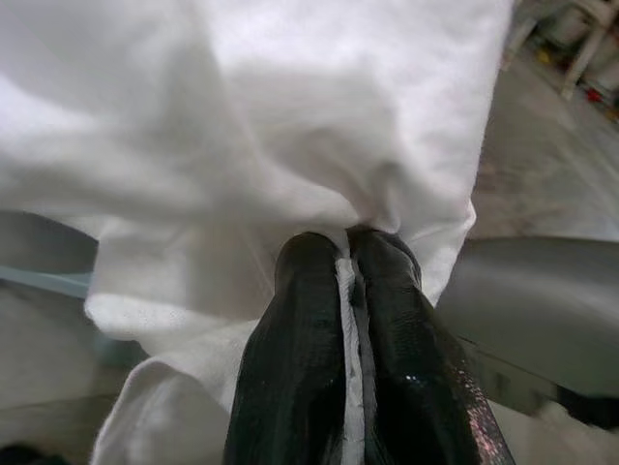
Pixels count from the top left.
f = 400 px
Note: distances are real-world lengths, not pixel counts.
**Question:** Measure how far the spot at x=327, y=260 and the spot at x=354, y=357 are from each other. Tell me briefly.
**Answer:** Around 19 mm, point to point.

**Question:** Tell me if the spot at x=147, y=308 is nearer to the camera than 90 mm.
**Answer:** No

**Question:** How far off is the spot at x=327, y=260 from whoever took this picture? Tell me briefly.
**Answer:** Estimated at 76 mm.

